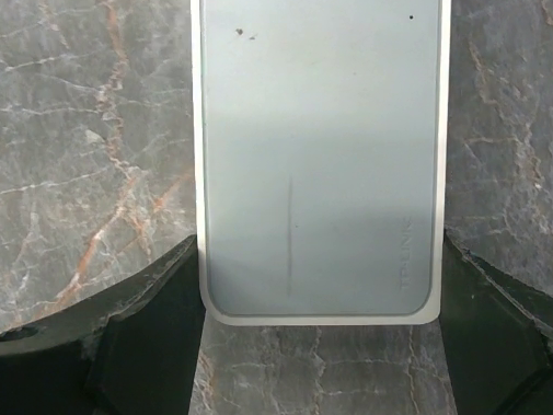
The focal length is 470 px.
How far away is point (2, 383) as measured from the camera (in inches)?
2.07

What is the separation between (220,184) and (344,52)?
4.8cm

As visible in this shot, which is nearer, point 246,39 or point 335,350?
point 246,39

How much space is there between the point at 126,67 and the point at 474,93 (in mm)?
111

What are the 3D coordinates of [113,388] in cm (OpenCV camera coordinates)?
(-2.5, 2.8, 7.7)

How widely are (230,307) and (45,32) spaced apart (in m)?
0.105

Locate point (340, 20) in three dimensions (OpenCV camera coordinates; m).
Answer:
(0.016, -0.048, 0.119)

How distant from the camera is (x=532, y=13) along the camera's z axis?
0.452ft

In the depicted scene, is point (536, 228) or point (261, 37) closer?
point (261, 37)

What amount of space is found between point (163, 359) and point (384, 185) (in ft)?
0.225

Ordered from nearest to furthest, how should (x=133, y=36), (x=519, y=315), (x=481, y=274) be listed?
(x=519, y=315)
(x=481, y=274)
(x=133, y=36)

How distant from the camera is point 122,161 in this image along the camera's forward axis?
0.160m

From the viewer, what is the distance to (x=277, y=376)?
166 millimetres

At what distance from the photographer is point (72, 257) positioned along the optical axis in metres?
0.167

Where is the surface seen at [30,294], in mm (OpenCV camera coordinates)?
(-83, 29, 171)

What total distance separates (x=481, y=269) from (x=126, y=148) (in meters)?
0.115

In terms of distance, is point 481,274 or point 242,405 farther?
point 242,405

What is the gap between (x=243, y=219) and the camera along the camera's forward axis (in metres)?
0.130

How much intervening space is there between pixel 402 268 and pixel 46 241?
11.8 centimetres

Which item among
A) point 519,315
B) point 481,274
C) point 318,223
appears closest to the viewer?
point 519,315

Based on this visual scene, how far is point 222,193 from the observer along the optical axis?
0.129 m

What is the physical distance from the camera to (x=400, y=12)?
0.386 feet

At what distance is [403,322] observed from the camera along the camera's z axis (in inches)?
5.22
